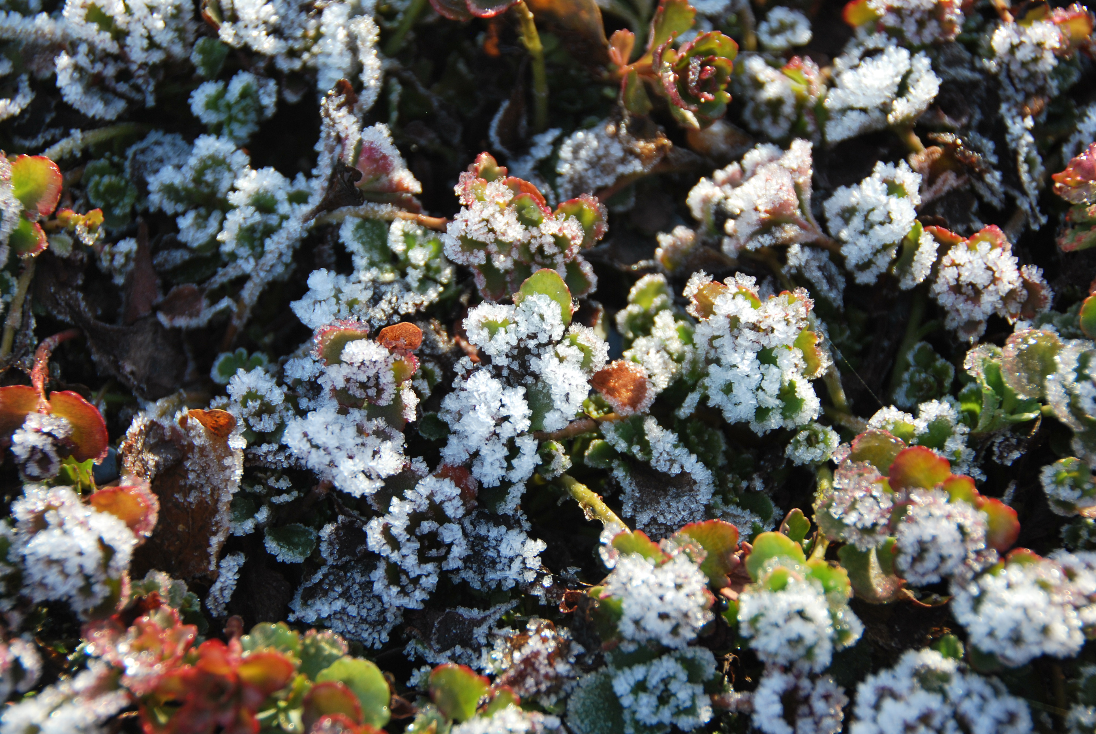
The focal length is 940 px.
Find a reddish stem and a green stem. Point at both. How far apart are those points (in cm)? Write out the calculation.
Reddish stem: pixel (44, 363), depth ~ 17.3 cm
Green stem: pixel (909, 338), depth ~ 18.5 cm
Difference across the image ~ 16.4 cm
Depth difference = 18.5 - 17.3 = 1.2 cm
Straight-line distance = sqrt(difference across the image**2 + depth difference**2) = sqrt(16.4**2 + 1.2**2) = 16.4 cm
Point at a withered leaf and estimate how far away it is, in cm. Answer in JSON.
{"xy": [185, 485], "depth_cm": 16.1}
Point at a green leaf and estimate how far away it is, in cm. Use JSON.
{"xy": [362, 686], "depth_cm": 13.9}
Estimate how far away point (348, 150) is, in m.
0.178
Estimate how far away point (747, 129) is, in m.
0.204
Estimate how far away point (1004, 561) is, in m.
0.143
